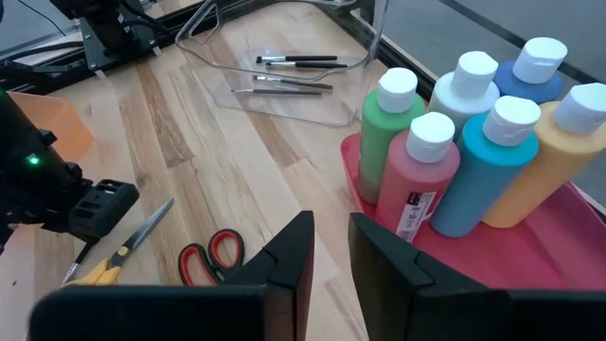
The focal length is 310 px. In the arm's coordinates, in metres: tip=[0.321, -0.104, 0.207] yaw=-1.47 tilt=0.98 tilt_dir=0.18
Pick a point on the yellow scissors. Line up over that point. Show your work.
Yellow scissors: at (104, 275)
Where the gripper would land: (342, 328)
Error right in the image ≈ -0.257 m
Error up in the image ≈ 0.054 m
Image right, in the arm's axes = (cos(yaw), sin(yaw)) = (cos(-1.47), sin(-1.47)) = (0.101, -0.995)
Image up, in the arm's axes = (-sin(yaw), cos(yaw)) = (0.995, 0.101)
Move = error right · image right + error up · image up = -0.257 · (0.101, -0.995) + 0.054 · (0.995, 0.101) = (0.028, 0.261) m
Goal = tip + move = (0.321, -0.104) + (0.028, 0.261) = (0.349, 0.157) m
Length of the move = √(0.028² + 0.261²) = 0.262 m
Lined up to begin with (within 0.02 m)? 0.262 ≥ 0.02, so no
